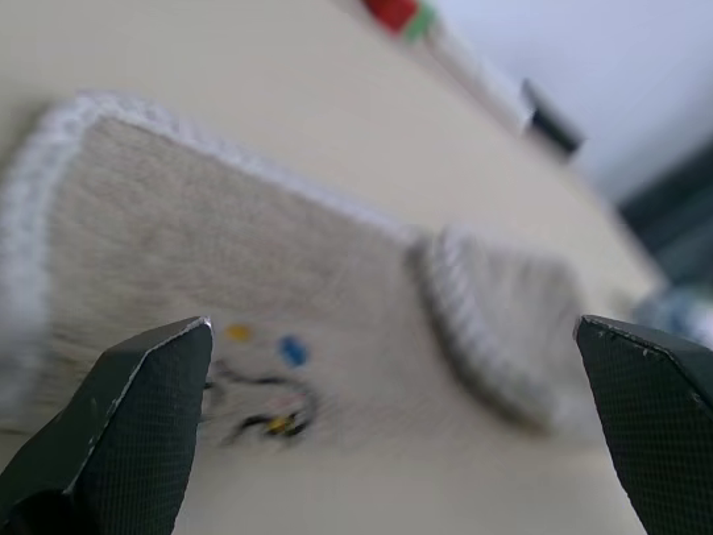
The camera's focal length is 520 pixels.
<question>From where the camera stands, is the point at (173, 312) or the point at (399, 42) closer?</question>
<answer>The point at (173, 312)</answer>
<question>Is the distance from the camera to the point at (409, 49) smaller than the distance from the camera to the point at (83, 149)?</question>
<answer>No</answer>
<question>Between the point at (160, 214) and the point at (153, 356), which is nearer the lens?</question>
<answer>The point at (153, 356)</answer>
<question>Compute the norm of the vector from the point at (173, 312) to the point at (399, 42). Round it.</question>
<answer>54 centimeters</answer>
